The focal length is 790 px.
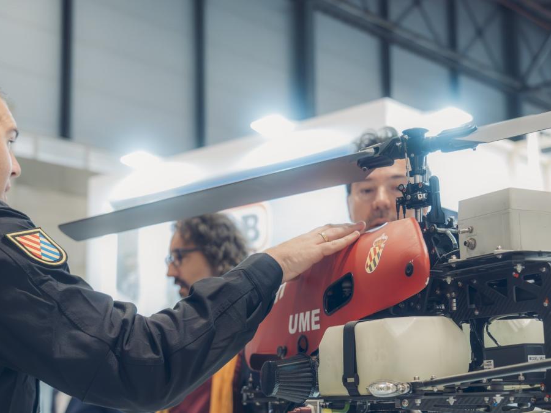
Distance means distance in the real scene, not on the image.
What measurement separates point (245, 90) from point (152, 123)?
146cm

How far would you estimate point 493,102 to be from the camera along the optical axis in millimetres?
13893

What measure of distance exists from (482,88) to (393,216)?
37.2ft

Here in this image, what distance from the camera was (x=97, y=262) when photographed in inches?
237

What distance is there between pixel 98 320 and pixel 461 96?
12147 millimetres

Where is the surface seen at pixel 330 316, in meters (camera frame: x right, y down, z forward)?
(0.15, 0.29, 2.09)

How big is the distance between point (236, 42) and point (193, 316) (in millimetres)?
8490

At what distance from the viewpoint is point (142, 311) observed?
5.52 meters

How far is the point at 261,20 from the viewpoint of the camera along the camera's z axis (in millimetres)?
10175

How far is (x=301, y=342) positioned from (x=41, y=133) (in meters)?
6.31

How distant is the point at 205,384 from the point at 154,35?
6862mm

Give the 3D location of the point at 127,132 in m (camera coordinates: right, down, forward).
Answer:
(-1.62, -0.81, 8.69)

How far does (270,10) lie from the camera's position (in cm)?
1032

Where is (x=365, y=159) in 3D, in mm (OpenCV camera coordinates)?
(232, -122, 2044)

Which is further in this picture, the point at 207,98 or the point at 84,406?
the point at 207,98

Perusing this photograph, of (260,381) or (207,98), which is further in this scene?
(207,98)

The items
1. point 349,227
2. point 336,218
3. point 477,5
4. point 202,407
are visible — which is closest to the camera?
point 349,227

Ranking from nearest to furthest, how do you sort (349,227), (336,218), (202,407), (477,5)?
(349,227), (202,407), (336,218), (477,5)

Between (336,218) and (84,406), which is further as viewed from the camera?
(336,218)

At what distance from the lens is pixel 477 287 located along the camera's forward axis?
1.76m

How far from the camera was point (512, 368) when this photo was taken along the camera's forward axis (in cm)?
150

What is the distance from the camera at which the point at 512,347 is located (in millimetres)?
1747

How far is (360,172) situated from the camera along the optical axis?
218 cm
